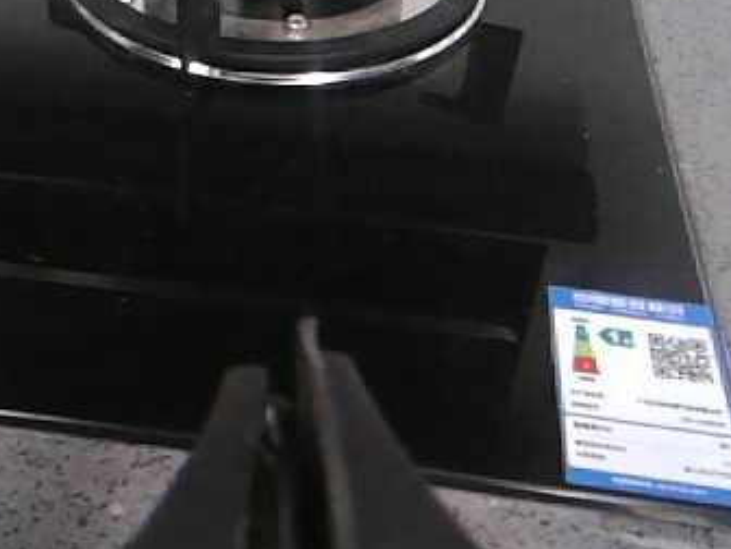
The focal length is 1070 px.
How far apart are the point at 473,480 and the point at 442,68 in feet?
0.58

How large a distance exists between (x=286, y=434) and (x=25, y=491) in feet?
0.59

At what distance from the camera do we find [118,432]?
271 mm

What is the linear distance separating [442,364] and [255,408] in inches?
7.89

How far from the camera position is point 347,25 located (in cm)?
39.7

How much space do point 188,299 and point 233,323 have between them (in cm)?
1.6

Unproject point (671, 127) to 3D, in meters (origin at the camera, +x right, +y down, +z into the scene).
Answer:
(0.109, -0.053, 0.394)

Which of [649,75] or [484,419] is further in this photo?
[649,75]

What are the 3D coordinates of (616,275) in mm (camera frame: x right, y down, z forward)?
(74, 0, 327)

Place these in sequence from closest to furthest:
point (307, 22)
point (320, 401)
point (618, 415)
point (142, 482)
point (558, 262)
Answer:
point (320, 401)
point (142, 482)
point (618, 415)
point (558, 262)
point (307, 22)

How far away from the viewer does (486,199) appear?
34.6cm

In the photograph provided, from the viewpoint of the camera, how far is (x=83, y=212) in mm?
321

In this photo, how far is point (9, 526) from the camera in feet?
0.83

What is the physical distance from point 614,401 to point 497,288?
4.6 cm

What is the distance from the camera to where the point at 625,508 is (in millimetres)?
274

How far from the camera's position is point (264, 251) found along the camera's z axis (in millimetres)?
318

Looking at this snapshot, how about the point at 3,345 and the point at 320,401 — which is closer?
the point at 320,401

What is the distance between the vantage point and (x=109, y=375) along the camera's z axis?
28.0 centimetres

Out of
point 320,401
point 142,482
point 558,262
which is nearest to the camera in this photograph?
point 320,401

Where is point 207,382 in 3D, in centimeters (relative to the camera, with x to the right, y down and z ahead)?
(-4.1, 2.8, 28.3)

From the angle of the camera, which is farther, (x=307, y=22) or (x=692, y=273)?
(x=307, y=22)

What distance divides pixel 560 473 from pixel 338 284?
80 millimetres

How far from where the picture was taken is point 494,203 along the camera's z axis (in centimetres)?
34.4
